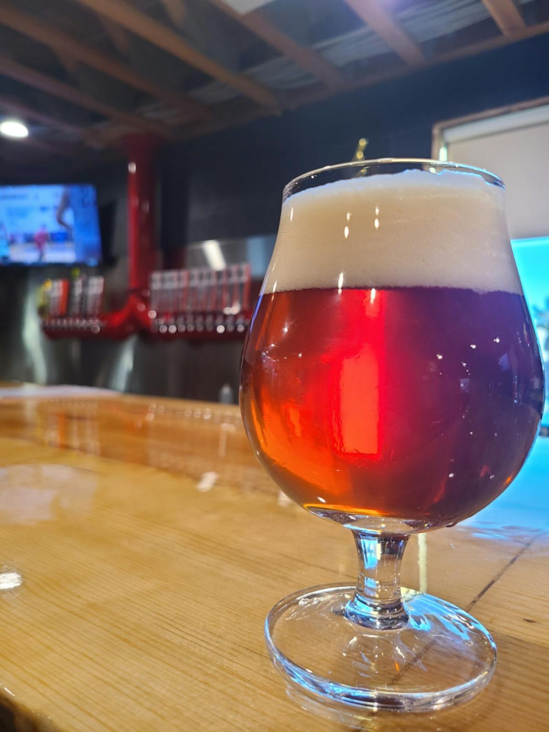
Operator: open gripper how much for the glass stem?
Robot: 1.3 centimeters.
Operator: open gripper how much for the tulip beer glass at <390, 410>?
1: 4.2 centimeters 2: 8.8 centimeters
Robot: 2
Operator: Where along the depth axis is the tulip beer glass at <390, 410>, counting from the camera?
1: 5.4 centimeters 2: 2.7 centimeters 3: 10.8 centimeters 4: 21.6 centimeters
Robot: 4
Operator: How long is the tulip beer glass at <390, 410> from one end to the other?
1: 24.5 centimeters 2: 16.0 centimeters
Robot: 2
